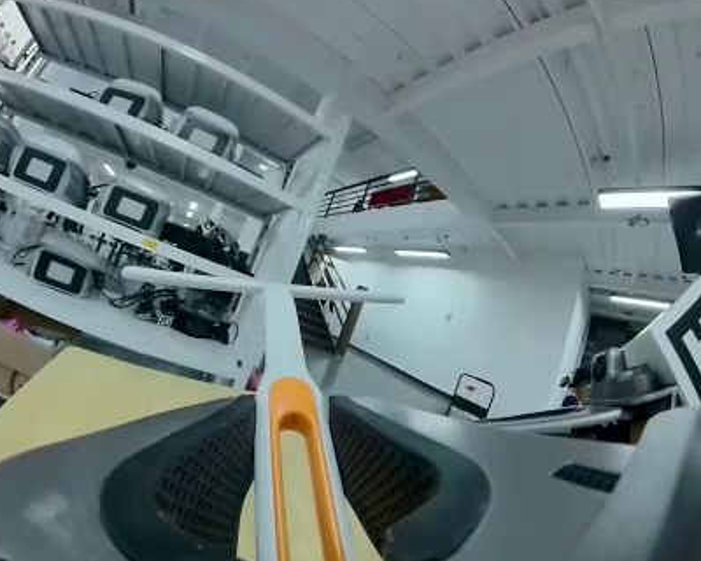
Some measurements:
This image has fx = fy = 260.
camera to the table at (56,409) distance pls
Answer in a sentence. It's 0.23 meters away.
Distance of the surface at (463,116) from the lens? Tell me briefly. Looks like 2.06 meters.
Please tell me the depth of the surface at (160,398) as seen from the camera. Answer in a sentence. It's 0.42 meters away.
Check which of the surface at (430,158) and the surface at (396,319) is farther from the camera. Answer in a sentence. My answer is the surface at (396,319).
Give me the direct distance from the surface at (160,398) to the table at (56,409). Tell me briefly. About 0.21 meters, straight-line.
What's the z-distance of the surface at (163,337) from the camera? Tell me briefly. 1.00 meters.
